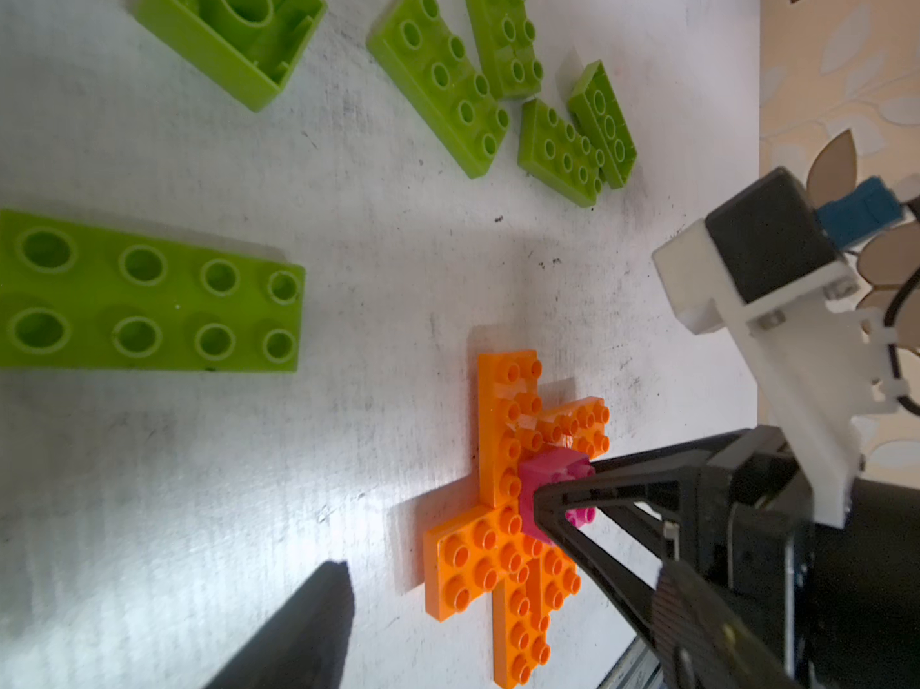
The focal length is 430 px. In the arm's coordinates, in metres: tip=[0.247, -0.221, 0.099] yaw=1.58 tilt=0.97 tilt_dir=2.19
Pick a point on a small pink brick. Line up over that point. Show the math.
Small pink brick: at (548, 463)
Going straight down, the gripper lands at: (320, 500)
Offset right in the picture ≈ 0.097 m
Offset up in the picture ≈ -0.002 m
Picture right, in the arm's axes = (cos(yaw), sin(yaw)) = (cos(1.58), sin(1.58)) = (-0.009, 1.000)
Picture up, in the arm's axes = (-sin(yaw), cos(yaw)) = (-1.000, -0.009)
Move = offset right × picture right + offset up × picture up = 0.097 × (-0.009, 1.000) + (-0.002) × (-1.000, -0.009) = (0.001, 0.097) m
New position = tip + move = (0.247, -0.221) + (0.001, 0.097) = (0.248, -0.124) m
Distance to move = √(0.001² + 0.097²) = 0.097 m
Lined up before the move (within 0.02 m)? 0.097 ≥ 0.02, so no
